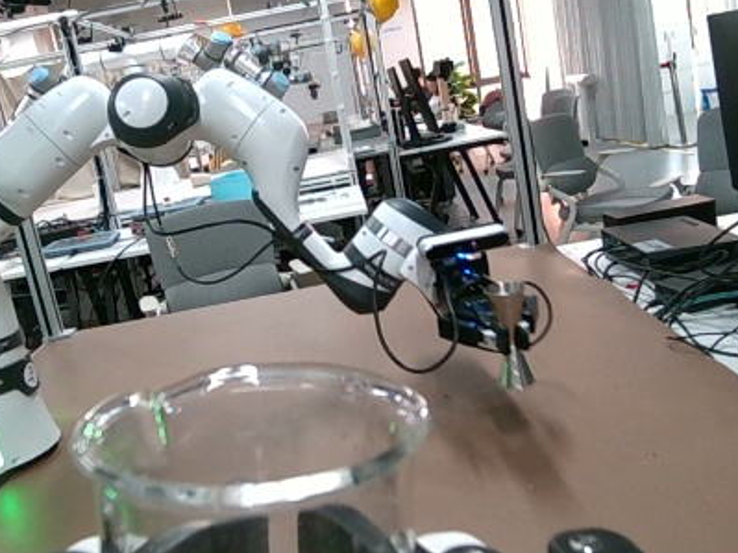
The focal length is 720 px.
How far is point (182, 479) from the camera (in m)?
0.13
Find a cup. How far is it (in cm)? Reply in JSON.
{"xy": [258, 542], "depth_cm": 10.1}
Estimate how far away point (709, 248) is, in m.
1.29
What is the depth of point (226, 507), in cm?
10.0
